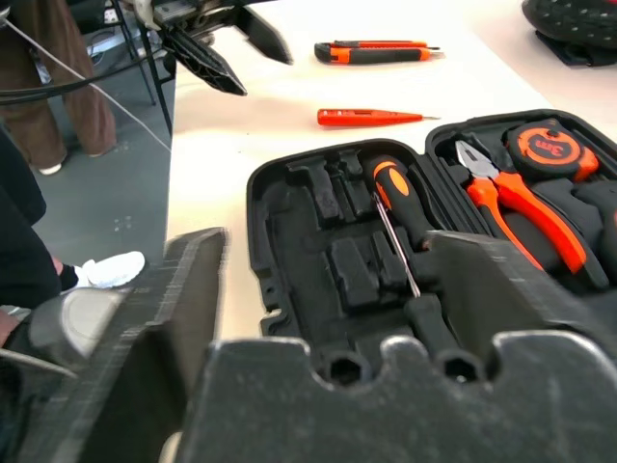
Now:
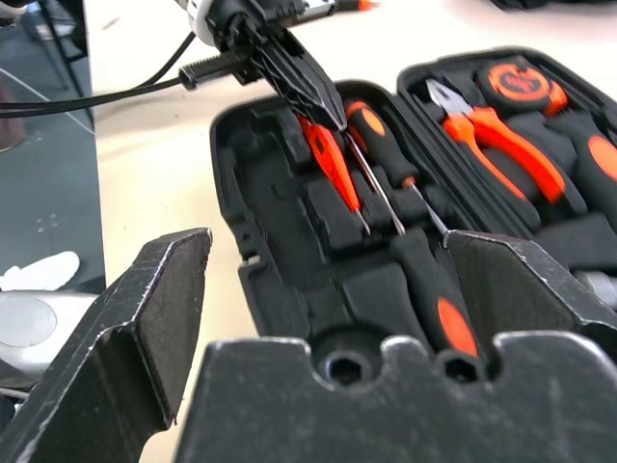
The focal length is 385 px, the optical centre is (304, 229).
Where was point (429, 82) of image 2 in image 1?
[458, 143]
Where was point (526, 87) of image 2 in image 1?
[556, 151]
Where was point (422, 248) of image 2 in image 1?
[435, 313]
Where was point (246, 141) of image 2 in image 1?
[280, 194]
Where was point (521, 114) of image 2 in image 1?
[548, 180]
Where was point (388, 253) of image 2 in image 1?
[402, 313]
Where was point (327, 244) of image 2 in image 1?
[345, 300]
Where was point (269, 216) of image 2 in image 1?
[295, 268]
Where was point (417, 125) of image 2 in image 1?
[441, 187]
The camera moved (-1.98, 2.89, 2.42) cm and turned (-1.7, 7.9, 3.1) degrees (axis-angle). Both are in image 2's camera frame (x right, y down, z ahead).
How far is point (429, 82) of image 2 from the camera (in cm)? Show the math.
Same point in image 1: (458, 143)
Lens distortion: small
Without the rotation = (458, 143) rotated by (1.7, -7.9, -3.1) degrees = (395, 128)
Disparity in y = 128 - 82 = 46 px
Pixels from centre = 128 - 229 = -101 px
Depth = (focal length × move down - pixels from centre × move ahead) / disparity = (385 × 2.89 - (-101) × 2.42) / 46 = (1112.65 - (-244.42)) / 46 = 1357.07 / 46 = 29.5 cm
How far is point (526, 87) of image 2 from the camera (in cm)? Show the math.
Same point in image 1: (556, 151)
Lens distortion: small
Without the rotation = (556, 151) rotated by (1.7, -7.9, -3.1) degrees = (483, 134)
Disparity in y = 134 - 87 = 47 px
Pixels from centre = 134 - 229 = -95 px
Depth = (focal length × move down - pixels from centre × move ahead) / disparity = (385 × 2.89 - (-95) × 2.42) / 47 = (1112.65 - (-229.9)) / 47 = 1342.55 / 47 = 28.6 cm
